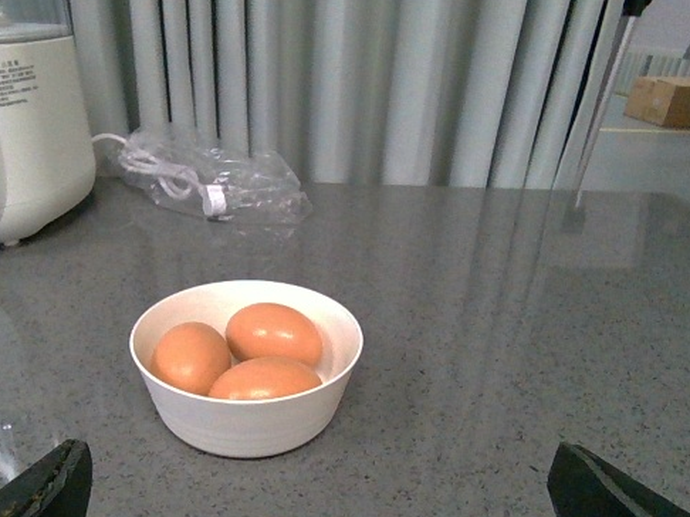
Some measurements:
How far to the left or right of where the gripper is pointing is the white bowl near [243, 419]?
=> Left: 18 mm.
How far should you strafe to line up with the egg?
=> Left: 4 mm.
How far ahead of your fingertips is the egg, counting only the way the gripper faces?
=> 191 mm.
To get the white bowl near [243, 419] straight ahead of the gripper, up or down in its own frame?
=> Down.
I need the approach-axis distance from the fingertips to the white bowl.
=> 122 mm.
